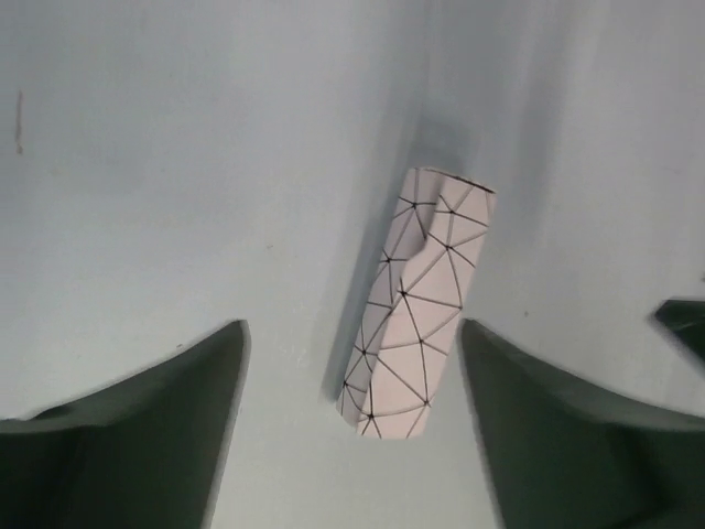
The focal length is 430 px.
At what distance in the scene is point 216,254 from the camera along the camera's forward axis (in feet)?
0.74

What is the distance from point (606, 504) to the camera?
0.212ft

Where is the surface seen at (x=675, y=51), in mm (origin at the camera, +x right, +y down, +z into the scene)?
(260, -176, 347)

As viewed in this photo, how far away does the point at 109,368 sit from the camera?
214 millimetres

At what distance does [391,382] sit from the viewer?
254 mm

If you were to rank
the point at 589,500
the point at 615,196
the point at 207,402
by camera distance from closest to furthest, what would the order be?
the point at 589,500, the point at 207,402, the point at 615,196

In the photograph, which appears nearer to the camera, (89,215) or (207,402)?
(207,402)

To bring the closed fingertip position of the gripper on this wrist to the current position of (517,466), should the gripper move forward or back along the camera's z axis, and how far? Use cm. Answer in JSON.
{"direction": "back", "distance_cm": 5.4}

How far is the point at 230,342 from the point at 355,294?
0.473ft

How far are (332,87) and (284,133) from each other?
0.04m

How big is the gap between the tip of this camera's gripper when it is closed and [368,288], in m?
0.12

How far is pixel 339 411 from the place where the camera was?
27.1 cm

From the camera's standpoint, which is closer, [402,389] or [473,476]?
[402,389]

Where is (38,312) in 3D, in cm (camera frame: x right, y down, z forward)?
(-14.6, 2.0, 19.5)

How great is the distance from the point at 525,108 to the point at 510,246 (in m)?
0.10

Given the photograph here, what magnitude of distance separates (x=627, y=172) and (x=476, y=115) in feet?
0.56

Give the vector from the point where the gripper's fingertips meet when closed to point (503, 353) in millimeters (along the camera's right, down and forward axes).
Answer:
(39, 4, -42)

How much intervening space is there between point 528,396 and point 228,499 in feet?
0.78

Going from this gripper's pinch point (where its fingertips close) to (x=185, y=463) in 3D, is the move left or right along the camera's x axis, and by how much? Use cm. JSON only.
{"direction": "left", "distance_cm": 3.6}

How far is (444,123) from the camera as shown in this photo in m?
0.27

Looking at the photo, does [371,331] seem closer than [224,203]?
No

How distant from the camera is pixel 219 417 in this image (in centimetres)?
11.7

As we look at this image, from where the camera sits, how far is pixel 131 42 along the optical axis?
0.618 ft

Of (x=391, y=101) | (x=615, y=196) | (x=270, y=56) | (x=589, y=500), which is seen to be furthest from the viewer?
(x=615, y=196)

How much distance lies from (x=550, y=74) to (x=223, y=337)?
0.29 metres

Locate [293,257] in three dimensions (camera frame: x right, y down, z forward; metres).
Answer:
(-0.035, -0.006, 0.244)

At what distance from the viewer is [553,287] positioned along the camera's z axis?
346 millimetres
